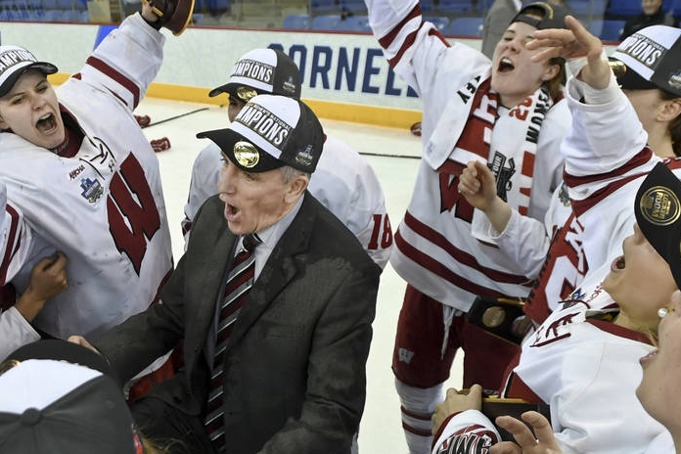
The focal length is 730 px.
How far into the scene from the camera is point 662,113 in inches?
87.6

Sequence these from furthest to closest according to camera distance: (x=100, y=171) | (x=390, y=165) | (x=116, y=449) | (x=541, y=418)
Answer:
1. (x=390, y=165)
2. (x=100, y=171)
3. (x=541, y=418)
4. (x=116, y=449)

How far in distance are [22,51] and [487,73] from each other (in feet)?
5.14

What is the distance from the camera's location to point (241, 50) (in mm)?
9348

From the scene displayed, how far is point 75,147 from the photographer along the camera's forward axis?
2191mm

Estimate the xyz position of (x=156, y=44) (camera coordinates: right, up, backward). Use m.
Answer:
(-0.70, 0.69, -2.71)

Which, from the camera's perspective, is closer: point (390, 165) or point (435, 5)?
point (390, 165)

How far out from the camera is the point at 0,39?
12.0 meters

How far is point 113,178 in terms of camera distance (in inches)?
88.7

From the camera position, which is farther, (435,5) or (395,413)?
(435,5)

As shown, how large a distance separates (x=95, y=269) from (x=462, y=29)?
21.5 ft

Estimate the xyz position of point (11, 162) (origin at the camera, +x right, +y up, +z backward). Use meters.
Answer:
(-0.95, 0.19, -2.04)

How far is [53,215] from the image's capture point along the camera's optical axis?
202 centimetres

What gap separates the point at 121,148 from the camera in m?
2.35

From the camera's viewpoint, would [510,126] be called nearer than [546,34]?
No

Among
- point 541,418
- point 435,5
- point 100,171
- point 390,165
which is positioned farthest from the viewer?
point 435,5

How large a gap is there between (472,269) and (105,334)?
1303 mm

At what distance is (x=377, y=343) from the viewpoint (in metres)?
3.77

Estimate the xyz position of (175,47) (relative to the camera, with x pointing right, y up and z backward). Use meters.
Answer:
(-2.29, 2.49, -9.97)

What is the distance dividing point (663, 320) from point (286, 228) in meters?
0.95

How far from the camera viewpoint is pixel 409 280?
9.05ft

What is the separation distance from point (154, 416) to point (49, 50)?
11005mm

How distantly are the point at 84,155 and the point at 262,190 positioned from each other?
2.46ft
